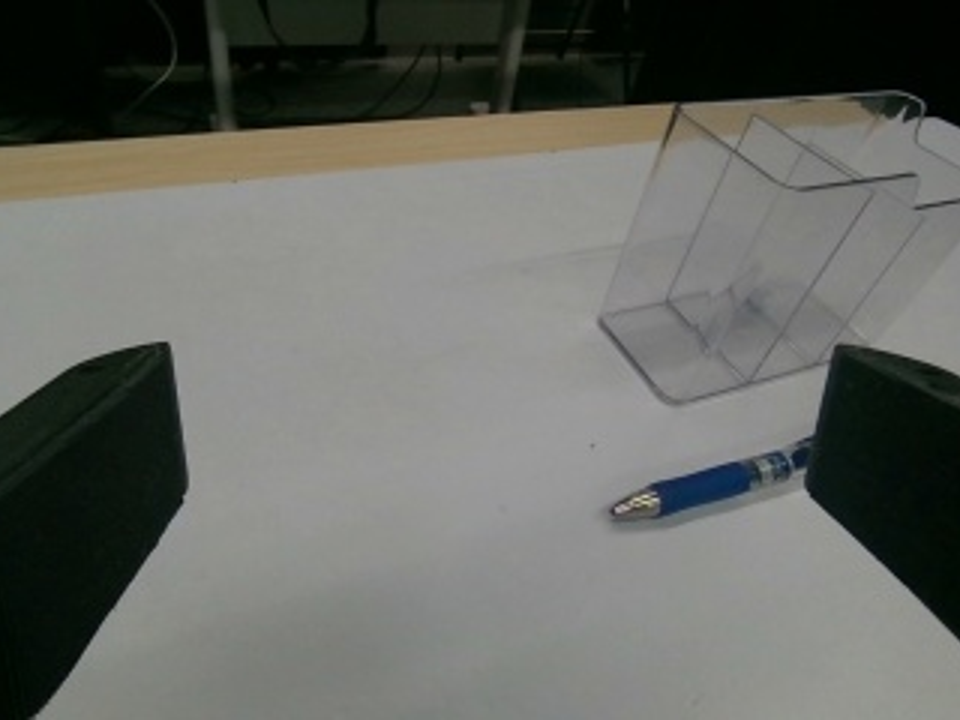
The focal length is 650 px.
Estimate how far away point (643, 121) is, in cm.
51.3
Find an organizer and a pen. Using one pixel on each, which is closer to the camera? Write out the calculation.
Organizer: at (805, 217), depth ~ 20.7 cm
Pen: at (769, 469), depth ~ 23.4 cm
Compare the depths: 20.7 < 23.4
Answer: organizer
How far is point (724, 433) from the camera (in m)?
0.259
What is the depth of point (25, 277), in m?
0.274
